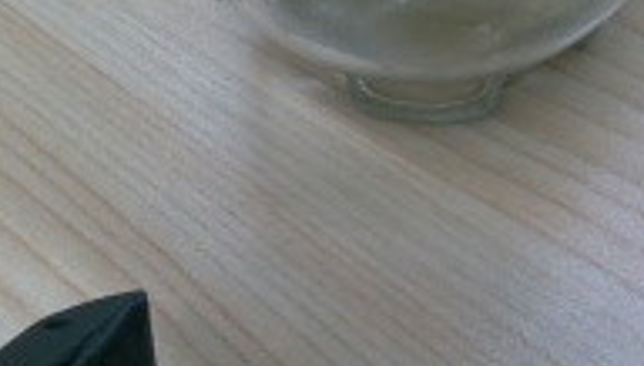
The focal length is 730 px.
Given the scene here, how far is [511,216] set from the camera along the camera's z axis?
0.355 feet

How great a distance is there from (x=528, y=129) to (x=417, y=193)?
0.022 m

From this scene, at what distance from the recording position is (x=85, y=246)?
11.6 centimetres

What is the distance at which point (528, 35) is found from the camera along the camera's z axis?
0.319 feet

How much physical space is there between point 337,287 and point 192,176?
3.1 cm

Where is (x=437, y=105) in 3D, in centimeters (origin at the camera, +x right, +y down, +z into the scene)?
(1.9, -1.3, 12.0)

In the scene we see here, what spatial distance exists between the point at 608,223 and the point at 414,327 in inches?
1.33

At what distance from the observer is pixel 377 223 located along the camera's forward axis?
4.37 inches

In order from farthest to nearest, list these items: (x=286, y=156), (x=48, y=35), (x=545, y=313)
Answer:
(x=48, y=35)
(x=286, y=156)
(x=545, y=313)

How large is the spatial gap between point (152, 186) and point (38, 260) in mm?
20

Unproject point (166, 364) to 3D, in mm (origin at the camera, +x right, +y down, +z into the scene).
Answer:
(-21, 25, 104)

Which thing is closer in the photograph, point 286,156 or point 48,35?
point 286,156

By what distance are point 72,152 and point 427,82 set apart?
0.060 metres

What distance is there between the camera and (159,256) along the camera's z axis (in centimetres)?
11.3

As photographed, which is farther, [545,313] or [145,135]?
[145,135]

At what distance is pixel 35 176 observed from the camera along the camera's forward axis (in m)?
0.125

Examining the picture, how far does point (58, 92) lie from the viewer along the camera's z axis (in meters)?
0.134

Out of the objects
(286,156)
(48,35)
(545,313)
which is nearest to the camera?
(545,313)

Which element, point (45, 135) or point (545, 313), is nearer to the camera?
point (545, 313)

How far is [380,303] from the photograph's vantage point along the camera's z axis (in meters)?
0.104

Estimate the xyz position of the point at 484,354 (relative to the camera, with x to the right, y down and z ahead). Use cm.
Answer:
(2.2, 2.4, 9.7)

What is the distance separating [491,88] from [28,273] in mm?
77

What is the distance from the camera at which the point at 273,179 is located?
0.118m
